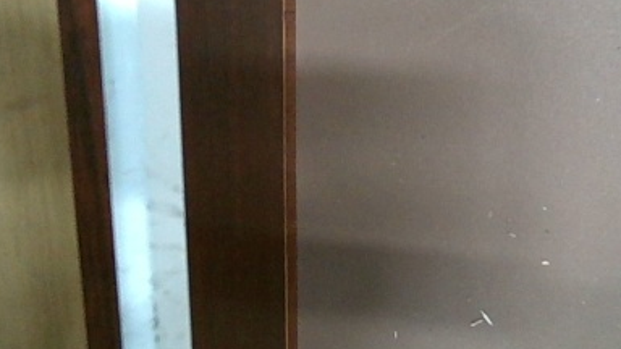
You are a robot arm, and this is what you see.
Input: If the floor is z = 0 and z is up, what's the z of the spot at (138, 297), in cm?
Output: 15.3
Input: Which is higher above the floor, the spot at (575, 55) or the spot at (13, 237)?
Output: spot at (13, 237)
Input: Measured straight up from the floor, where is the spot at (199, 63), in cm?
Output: 7.4
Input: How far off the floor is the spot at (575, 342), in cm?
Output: 0.0
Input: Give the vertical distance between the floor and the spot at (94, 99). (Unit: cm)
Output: 12.0
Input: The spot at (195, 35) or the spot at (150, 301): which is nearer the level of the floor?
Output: spot at (195, 35)
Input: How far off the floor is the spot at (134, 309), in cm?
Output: 15.3
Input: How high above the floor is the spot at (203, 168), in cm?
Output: 7.4
